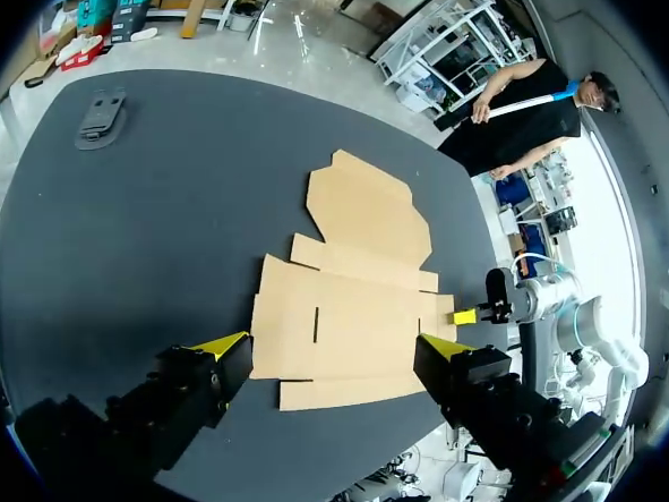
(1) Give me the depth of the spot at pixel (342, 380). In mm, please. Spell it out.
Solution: two hundred seventy-six millimetres
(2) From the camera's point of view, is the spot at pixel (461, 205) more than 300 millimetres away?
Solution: yes
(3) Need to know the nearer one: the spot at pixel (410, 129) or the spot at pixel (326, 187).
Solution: the spot at pixel (326, 187)
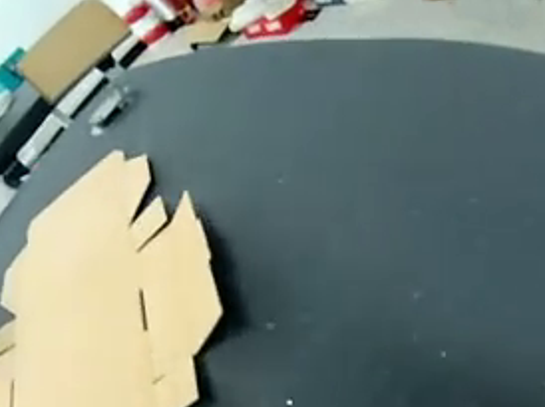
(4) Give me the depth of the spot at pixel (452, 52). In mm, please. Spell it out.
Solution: three hundred fifty-nine millimetres
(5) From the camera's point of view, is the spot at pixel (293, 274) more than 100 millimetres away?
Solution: yes
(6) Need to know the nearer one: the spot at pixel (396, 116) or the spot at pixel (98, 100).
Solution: the spot at pixel (396, 116)
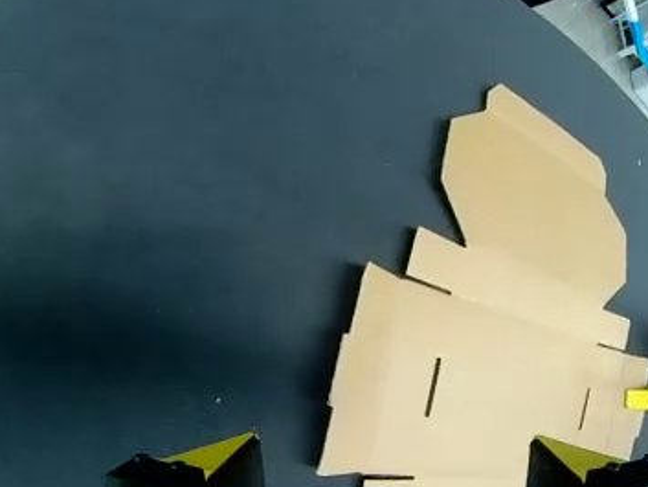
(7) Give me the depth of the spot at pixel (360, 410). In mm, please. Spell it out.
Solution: two hundred thirty-four millimetres
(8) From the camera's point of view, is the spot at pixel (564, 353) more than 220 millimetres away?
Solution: yes
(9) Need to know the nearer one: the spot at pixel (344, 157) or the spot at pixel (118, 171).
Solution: the spot at pixel (118, 171)
